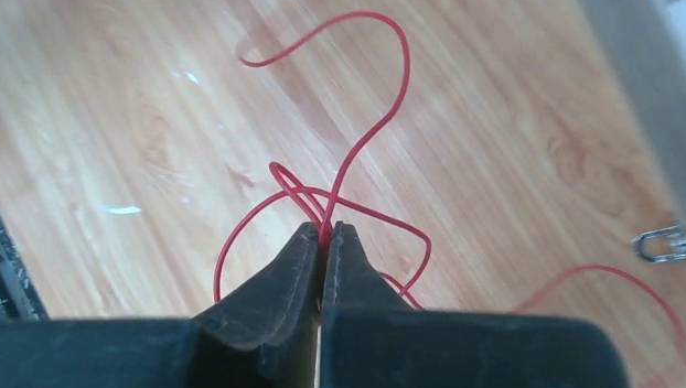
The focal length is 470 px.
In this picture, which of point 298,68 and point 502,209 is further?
point 298,68

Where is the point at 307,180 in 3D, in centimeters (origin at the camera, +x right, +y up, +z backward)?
(-2.1, 0.8, -27.6)

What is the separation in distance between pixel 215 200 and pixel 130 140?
0.080 metres

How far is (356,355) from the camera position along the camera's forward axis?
0.033m

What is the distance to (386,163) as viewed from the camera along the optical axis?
0.848 ft

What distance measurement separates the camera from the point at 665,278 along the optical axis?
21.5 cm

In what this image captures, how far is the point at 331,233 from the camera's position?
136 millimetres

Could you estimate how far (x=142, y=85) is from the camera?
31.5cm

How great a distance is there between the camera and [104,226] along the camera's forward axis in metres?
0.334

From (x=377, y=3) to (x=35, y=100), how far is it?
27.2cm

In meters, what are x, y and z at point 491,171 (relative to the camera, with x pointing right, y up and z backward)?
(0.075, 0.011, -0.239)

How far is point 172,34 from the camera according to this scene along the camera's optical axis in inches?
11.96

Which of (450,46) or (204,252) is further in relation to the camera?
(204,252)

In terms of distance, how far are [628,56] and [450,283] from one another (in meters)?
0.133

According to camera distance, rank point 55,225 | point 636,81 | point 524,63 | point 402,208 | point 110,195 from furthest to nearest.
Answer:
point 55,225 > point 110,195 > point 402,208 > point 524,63 > point 636,81

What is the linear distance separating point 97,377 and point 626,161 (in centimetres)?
23.9

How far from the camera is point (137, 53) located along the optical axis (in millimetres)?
315

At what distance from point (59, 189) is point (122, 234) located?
69mm

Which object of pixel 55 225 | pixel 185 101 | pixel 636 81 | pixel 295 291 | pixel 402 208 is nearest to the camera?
pixel 295 291

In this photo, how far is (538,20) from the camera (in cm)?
22.7

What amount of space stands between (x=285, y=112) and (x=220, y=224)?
83 mm

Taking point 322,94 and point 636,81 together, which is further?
point 322,94

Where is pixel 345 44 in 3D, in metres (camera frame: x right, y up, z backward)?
(0.002, 0.084, -0.262)
